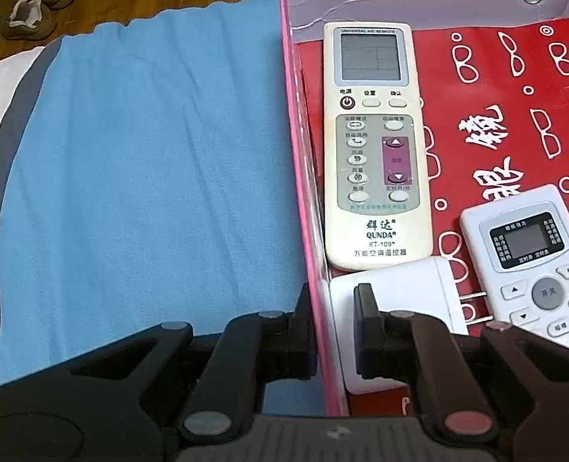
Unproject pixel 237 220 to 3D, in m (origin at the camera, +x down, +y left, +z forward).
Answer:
(-0.006, 0.026, 0.247)

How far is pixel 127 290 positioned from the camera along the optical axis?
24.1 centimetres

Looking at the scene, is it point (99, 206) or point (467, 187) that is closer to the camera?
point (467, 187)

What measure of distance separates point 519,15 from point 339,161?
175mm

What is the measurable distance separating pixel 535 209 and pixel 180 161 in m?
0.204

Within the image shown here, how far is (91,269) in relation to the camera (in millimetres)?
248

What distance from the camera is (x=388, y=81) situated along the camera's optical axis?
0.226 meters

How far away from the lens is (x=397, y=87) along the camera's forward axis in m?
0.225

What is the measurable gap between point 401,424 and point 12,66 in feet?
1.423

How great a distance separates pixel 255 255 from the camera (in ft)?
0.782

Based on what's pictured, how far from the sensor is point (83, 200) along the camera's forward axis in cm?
26.7

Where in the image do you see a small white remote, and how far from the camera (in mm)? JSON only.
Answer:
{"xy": [538, 264], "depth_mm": 182}

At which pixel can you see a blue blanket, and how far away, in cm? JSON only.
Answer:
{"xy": [140, 193], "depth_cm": 26.4}

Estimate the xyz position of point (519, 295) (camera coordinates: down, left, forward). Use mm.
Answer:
(31, -104, 178)

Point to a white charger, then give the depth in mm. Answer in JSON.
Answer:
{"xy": [402, 294], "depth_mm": 181}

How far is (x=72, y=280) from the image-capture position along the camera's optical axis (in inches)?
9.72

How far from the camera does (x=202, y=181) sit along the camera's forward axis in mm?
260

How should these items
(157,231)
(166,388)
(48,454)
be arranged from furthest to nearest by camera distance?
(157,231), (166,388), (48,454)

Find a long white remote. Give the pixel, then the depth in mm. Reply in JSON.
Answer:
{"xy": [375, 145], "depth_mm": 217}

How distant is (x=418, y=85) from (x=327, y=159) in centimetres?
6.7
